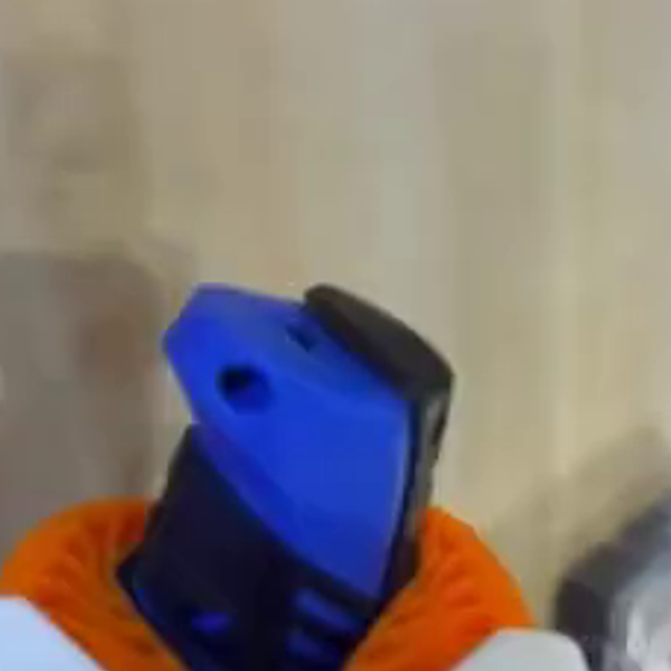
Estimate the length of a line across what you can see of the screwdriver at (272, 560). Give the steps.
Actual span ≈ 4.1 cm
Edges: (144, 533), (403, 588)
Span in the image = √((403 − 144)² + (588 − 533)²) = 265 px
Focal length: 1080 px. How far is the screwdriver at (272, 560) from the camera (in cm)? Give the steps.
Distance from the camera = focal length × actual span ÷ span in the image = 1080 × 4.1 ÷ 265 = 16.7 cm
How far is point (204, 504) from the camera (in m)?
0.165
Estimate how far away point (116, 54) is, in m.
0.198
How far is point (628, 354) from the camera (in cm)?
40.8
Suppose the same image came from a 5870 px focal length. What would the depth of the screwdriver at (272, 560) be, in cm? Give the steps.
Distance from the camera = focal length × actual span ÷ span in the image = 5870 × 4.1 ÷ 265 = 90.8 cm
